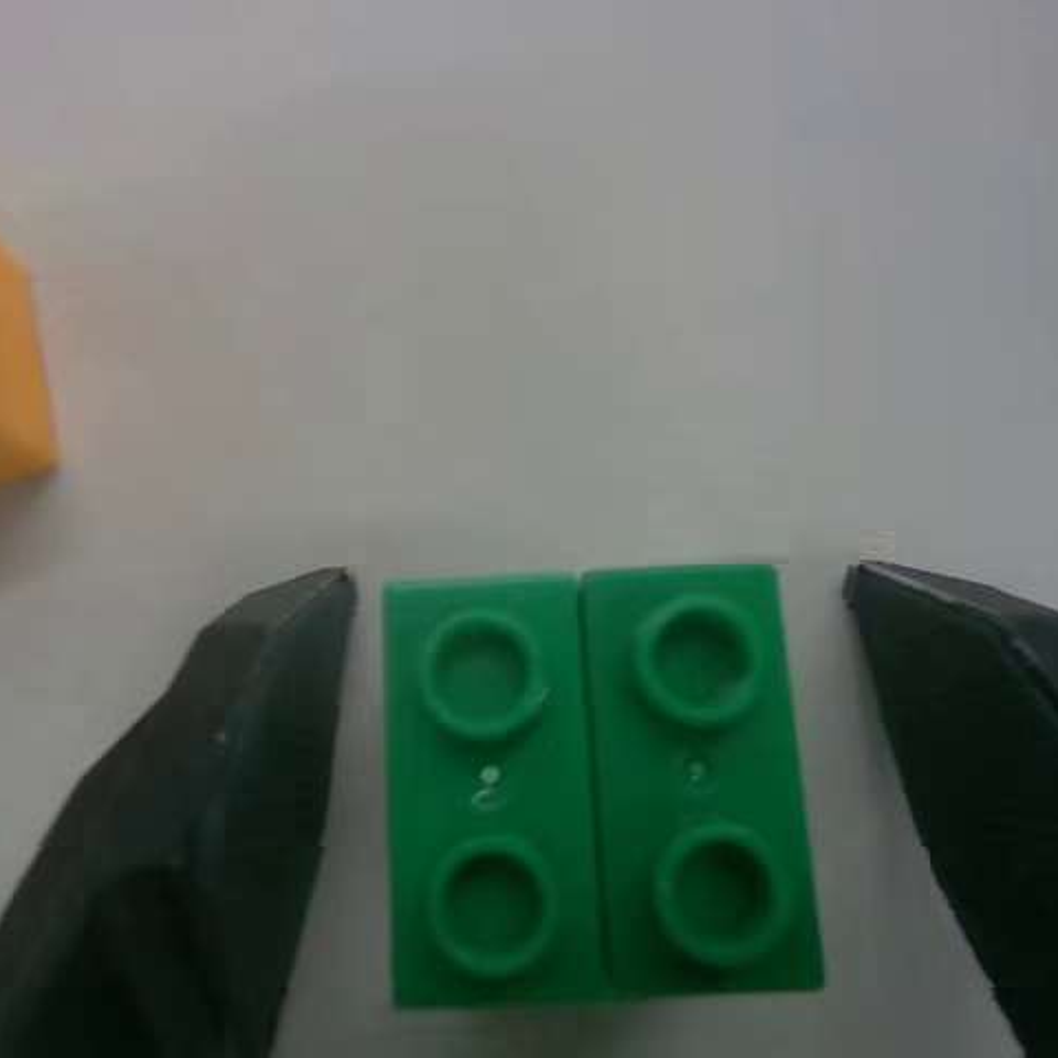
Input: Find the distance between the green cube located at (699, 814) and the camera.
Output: The z-distance from the camera to the green cube located at (699, 814) is 2.9 inches.
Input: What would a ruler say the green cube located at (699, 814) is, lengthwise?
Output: Judging from the image, the green cube located at (699, 814) is about 1.4 inches long.
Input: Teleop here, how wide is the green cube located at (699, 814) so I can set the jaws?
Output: Edge to edge, the green cube located at (699, 814) spans 0.7 inches.
